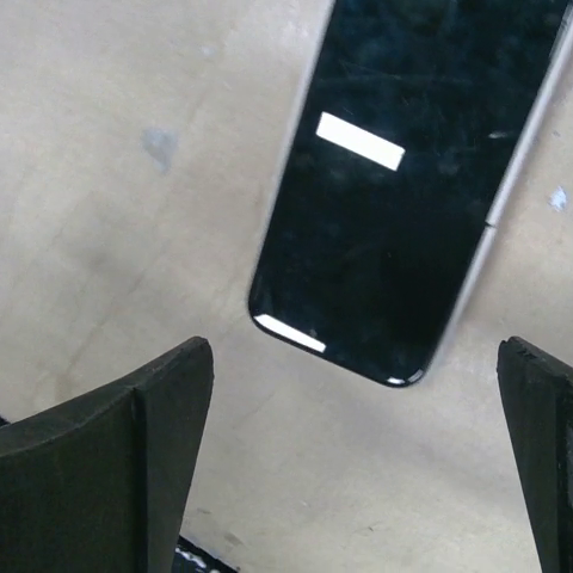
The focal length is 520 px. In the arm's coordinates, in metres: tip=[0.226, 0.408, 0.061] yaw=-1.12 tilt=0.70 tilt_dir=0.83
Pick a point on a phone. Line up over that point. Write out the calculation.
Phone: at (433, 80)
Going straight down, the gripper lands at: (383, 316)
Gap right in the image: about 0.016 m
Gap up in the image: about 0.076 m
Image right, in the arm's axes = (cos(yaw), sin(yaw)) = (cos(-1.12), sin(-1.12)) = (0.436, -0.900)
Image up, in the arm's axes = (-sin(yaw), cos(yaw)) = (0.900, 0.436)
Move = gap right * image right + gap up * image up = 0.016 * (0.436, -0.900) + 0.076 * (0.900, 0.436) = (0.075, 0.019) m
Goal = tip + move = (0.226, 0.408) + (0.075, 0.019) = (0.301, 0.427) m
Distance to move = sqrt(0.075^2 + 0.019^2) = 0.077 m
Lined up to begin with (within 0.02 m)? 0.077 >= 0.02, so no
